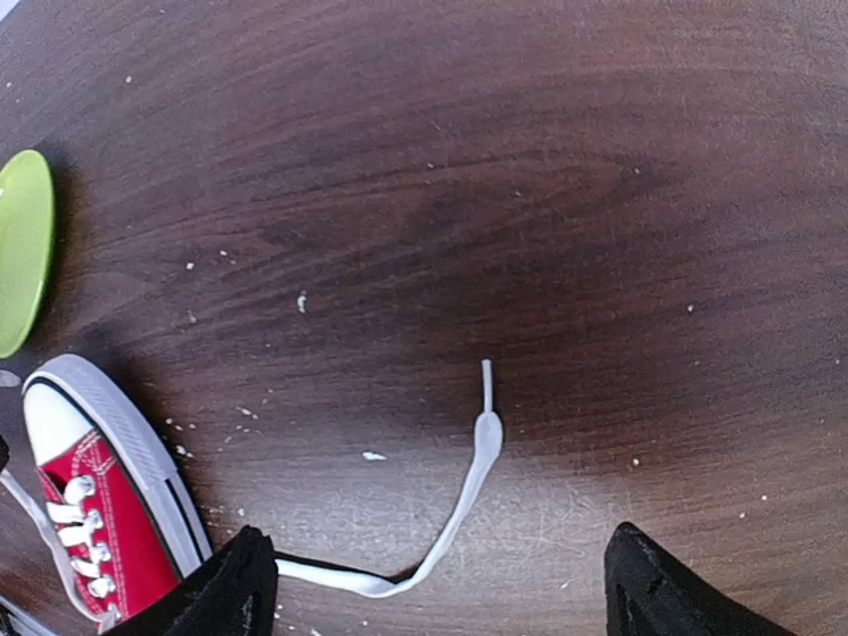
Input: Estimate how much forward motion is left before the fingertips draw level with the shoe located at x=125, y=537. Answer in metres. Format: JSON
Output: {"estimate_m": 0.037}
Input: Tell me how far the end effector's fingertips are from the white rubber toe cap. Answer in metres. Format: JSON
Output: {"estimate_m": 0.196}
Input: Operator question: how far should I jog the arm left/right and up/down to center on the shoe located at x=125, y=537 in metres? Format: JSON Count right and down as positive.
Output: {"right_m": -0.139, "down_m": 0.066}
